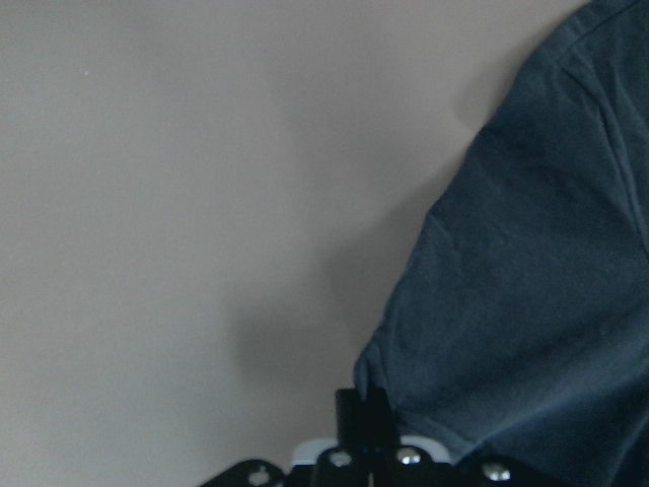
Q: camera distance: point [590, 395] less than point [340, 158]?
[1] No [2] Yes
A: 2
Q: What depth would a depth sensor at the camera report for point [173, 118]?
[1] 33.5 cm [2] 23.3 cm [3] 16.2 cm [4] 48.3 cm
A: 2
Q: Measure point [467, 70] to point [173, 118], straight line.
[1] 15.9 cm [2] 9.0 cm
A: 1
